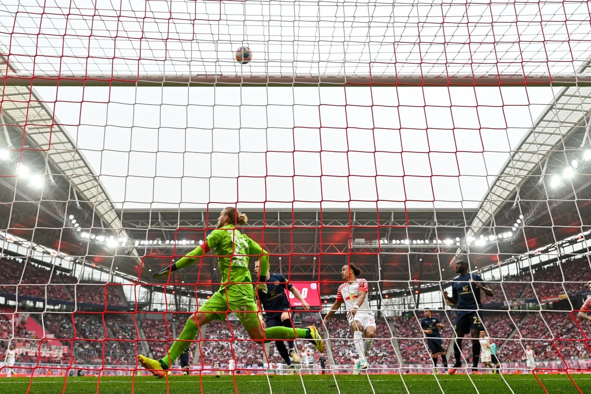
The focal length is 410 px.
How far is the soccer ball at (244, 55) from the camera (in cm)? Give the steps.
Edges: (243, 46), (243, 64)
Physical size ≈ 26.9 cm
Size in the image = 64 - 46 = 18 px
Depth = focal length * physical size / size in the image = 410 * 26.9 / 18 = 612.7 cm
